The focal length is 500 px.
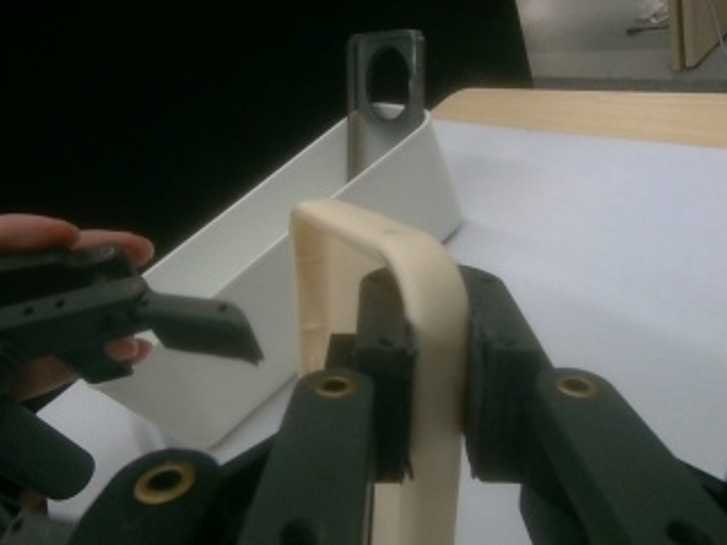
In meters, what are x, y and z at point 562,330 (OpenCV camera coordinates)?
(0.114, 0.033, 0.279)

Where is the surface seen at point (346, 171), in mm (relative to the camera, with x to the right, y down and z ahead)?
(-14, -83, 408)

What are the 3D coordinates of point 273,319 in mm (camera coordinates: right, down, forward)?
(-57, 30, 321)

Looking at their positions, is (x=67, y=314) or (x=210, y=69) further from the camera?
(x=210, y=69)

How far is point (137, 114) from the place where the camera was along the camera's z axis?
0.86 meters

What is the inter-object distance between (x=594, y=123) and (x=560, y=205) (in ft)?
0.47

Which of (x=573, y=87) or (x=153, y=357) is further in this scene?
(x=573, y=87)

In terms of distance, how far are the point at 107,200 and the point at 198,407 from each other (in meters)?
0.68

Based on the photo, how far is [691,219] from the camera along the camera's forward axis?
11.57 inches

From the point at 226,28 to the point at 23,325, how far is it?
88.6 centimetres

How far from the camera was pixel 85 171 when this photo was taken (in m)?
0.84

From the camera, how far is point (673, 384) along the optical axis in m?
0.23

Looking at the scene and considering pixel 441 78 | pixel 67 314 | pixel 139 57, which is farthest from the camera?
pixel 441 78

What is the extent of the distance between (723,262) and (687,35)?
165.1cm

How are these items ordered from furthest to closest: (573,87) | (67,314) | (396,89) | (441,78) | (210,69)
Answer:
1. (573,87)
2. (441,78)
3. (210,69)
4. (396,89)
5. (67,314)

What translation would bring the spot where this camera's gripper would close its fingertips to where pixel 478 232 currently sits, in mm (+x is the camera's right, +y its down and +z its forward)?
(75, -37, 261)

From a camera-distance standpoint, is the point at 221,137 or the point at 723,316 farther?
the point at 221,137

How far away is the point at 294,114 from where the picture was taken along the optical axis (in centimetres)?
102.8

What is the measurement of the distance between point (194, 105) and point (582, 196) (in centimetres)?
77.1

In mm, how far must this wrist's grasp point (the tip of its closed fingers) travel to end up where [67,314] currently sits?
122

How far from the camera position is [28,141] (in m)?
0.79

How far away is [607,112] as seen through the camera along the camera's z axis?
0.45m

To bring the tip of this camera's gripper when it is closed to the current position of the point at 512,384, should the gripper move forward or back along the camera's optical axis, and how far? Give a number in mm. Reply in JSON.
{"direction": "back", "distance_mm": 46}

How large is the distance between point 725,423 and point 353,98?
1.045ft

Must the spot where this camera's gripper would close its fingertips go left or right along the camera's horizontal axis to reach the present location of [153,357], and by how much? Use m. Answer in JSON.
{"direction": "left", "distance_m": 0.133}

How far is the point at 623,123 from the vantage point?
42.5cm

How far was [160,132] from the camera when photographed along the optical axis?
890 mm
